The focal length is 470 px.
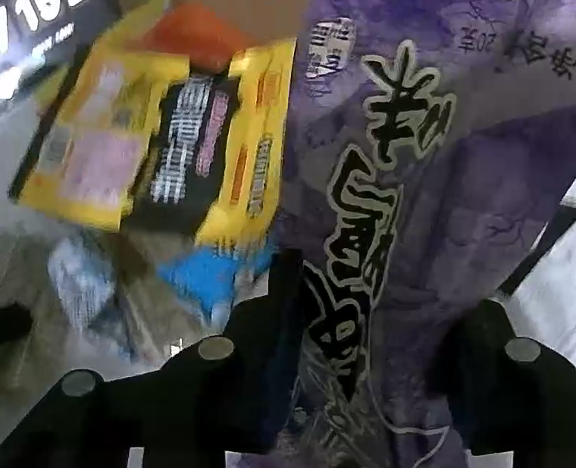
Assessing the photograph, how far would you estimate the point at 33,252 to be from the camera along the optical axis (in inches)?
11.49

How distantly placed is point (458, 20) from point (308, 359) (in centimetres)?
8.5

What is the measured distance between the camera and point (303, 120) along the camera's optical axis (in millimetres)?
104

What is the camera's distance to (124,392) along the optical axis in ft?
0.26

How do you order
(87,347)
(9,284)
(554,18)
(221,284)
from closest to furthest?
1. (554,18)
2. (221,284)
3. (87,347)
4. (9,284)

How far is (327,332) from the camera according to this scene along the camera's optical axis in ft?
0.36

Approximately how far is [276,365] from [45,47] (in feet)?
1.75

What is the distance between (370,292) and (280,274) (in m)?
0.02

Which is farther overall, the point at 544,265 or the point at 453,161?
the point at 544,265

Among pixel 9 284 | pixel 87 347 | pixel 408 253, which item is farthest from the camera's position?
pixel 9 284

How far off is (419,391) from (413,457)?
0.83 inches

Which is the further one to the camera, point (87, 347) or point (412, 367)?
point (87, 347)

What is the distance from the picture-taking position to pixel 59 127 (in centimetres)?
23.6

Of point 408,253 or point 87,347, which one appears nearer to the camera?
point 408,253

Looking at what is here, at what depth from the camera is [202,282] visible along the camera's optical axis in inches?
7.22

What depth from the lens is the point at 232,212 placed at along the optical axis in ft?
0.66

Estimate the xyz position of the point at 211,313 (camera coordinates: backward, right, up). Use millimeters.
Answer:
(-178, -30, -31)

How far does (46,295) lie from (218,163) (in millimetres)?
153

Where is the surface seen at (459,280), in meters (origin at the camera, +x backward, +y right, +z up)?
(-0.088, 0.033, -0.010)

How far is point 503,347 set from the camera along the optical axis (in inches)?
3.12

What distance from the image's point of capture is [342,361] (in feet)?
0.35

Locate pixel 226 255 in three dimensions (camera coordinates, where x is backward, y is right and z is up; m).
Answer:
(-0.190, -0.025, -0.009)

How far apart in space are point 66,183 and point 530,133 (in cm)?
22.0
